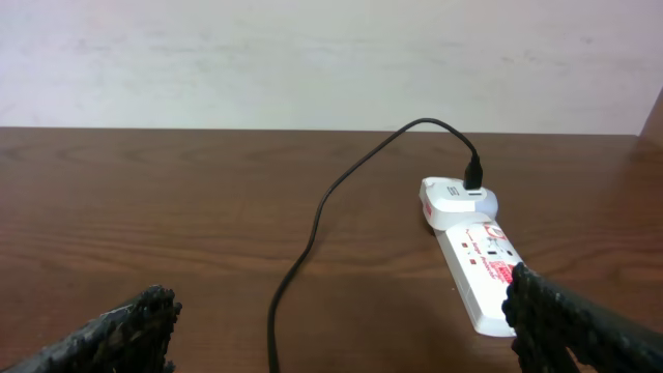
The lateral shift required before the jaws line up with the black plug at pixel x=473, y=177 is 0.147m right.
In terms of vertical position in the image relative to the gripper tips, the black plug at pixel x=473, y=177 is further up.
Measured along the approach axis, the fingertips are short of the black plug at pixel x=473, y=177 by 0.244m.
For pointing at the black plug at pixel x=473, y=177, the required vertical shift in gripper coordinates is down.
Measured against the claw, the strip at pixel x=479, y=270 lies right.
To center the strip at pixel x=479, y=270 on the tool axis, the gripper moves 0.132m right and 0.121m down.
